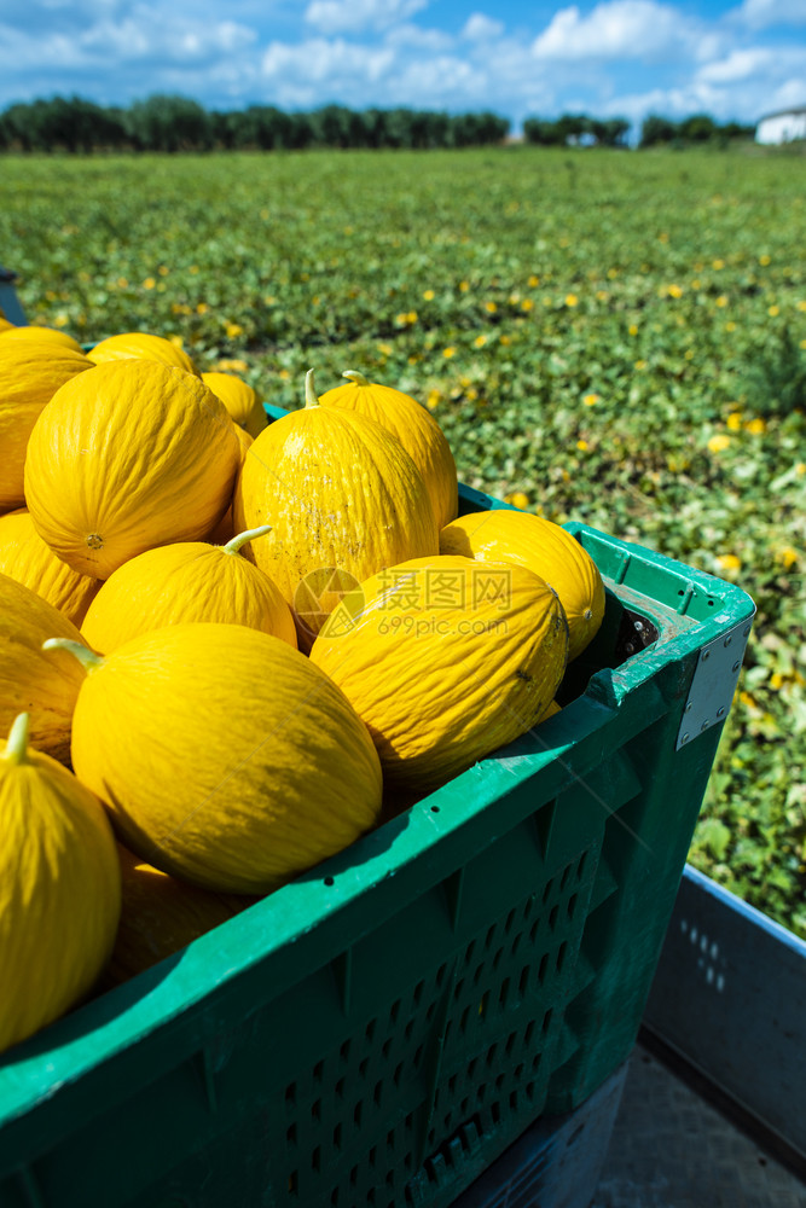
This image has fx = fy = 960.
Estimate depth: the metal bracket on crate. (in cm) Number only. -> 82.4
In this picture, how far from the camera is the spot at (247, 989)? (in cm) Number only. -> 56.6
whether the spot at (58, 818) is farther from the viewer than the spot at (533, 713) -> No
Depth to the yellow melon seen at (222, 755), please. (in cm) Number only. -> 61.6
